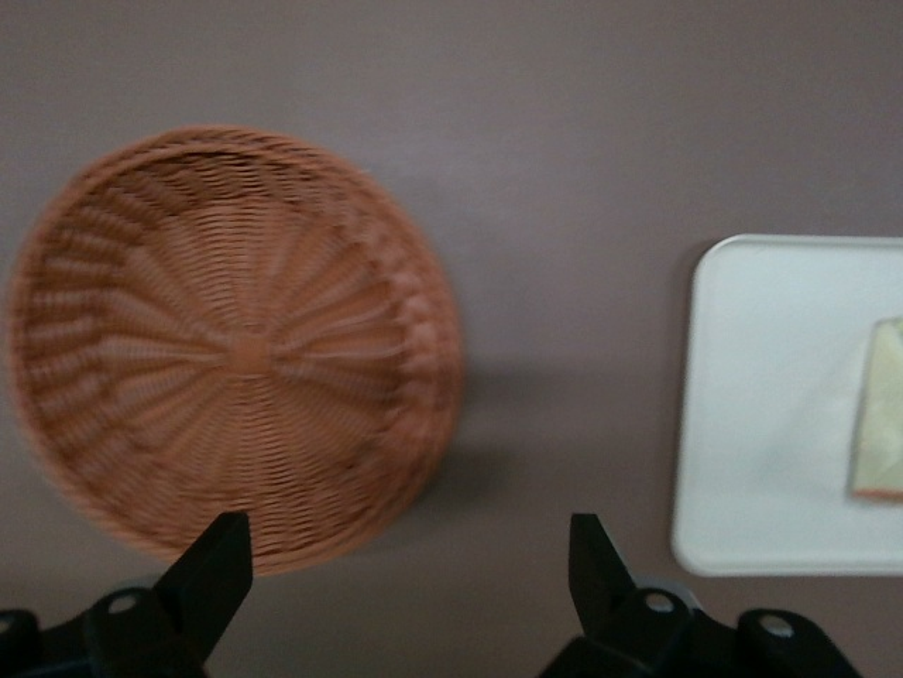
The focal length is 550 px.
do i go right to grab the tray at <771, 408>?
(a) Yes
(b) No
(a) Yes
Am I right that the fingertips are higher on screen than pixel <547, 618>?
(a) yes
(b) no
(a) yes
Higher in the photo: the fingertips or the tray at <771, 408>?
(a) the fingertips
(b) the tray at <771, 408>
(b) the tray at <771, 408>
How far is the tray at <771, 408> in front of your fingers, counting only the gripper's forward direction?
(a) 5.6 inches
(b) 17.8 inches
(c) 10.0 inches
(c) 10.0 inches
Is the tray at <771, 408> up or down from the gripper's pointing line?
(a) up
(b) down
(b) down
